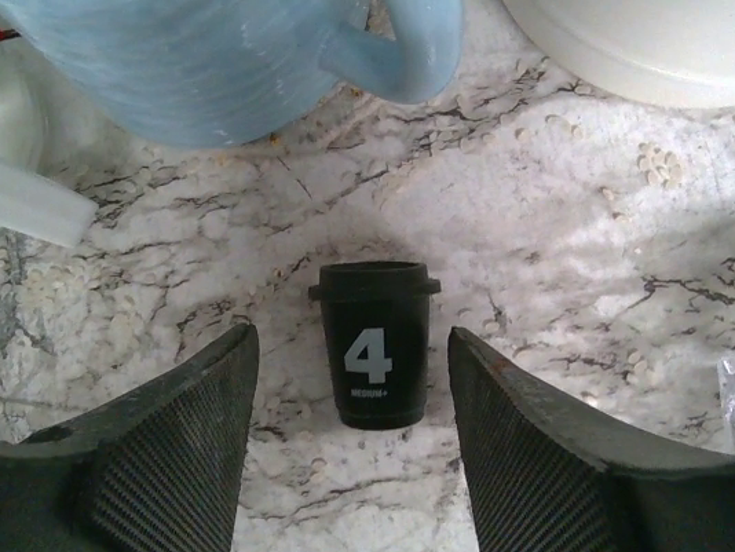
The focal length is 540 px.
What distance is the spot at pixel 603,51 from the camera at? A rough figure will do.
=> Roughly 149 mm from the viewpoint.
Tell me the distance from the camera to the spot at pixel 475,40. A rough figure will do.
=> 176 mm from the camera.
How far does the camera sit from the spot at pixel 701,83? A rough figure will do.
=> It's 141 mm away.
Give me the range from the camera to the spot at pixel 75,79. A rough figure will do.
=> It's roughly 138 mm from the lens.
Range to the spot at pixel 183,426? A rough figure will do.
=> 84 mm.
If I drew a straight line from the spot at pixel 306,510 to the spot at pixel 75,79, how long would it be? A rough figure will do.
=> That's roughly 137 mm.
